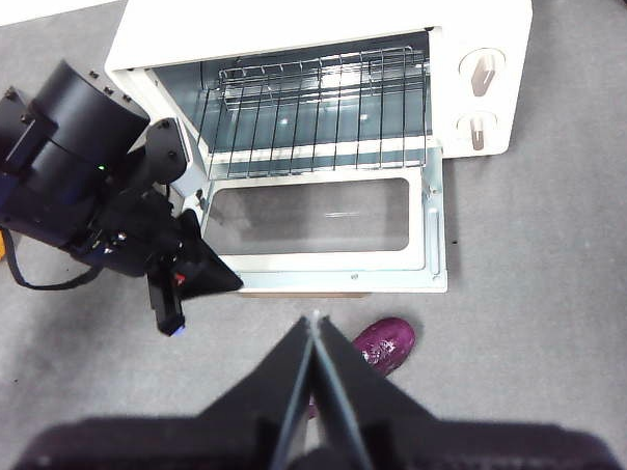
### Ranking the spot at pixel (543, 6) and the oven at pixel (321, 20) by distance from the camera, which comes out farther? Answer in a sentence.
I'd go with the spot at pixel (543, 6).

### Please report the distance between the lens and the spot at pixel (184, 8). Tell me briefly.
Maybe 42.8 centimeters.

### Range to the spot at pixel (210, 268)? Answer in a sentence.
Its depth is about 38.9 centimeters.

